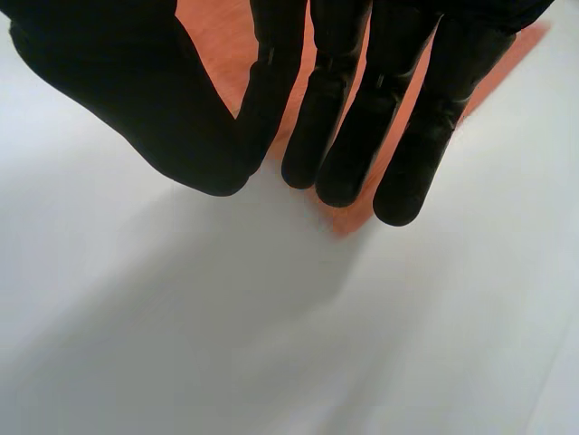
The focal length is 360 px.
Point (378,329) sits 25 centimeters from the camera.
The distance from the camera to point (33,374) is 21 centimeters.
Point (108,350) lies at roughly 22 centimeters from the camera.
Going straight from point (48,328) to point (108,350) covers 4 centimeters.
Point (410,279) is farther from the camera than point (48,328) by 5 centimeters.
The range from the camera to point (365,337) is 25 centimeters.
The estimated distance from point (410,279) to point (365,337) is 6 centimeters.
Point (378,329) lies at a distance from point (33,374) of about 22 centimeters.
